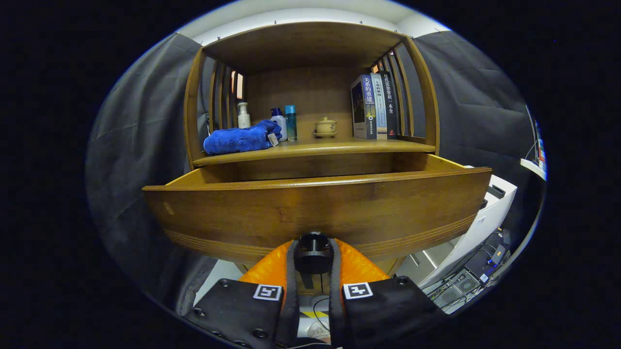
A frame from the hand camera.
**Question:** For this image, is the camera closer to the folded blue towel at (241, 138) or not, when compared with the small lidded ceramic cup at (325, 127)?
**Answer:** yes

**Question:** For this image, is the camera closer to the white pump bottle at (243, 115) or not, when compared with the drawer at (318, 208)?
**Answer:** no

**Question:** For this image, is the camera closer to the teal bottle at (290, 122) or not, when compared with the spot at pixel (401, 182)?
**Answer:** no

